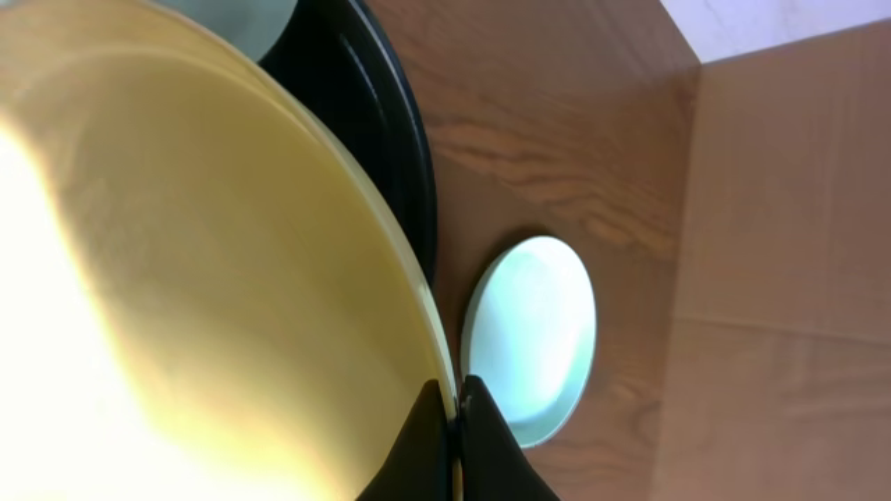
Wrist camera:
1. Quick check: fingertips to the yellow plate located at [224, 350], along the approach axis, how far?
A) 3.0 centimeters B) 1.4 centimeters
A)
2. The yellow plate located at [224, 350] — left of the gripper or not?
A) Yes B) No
A)
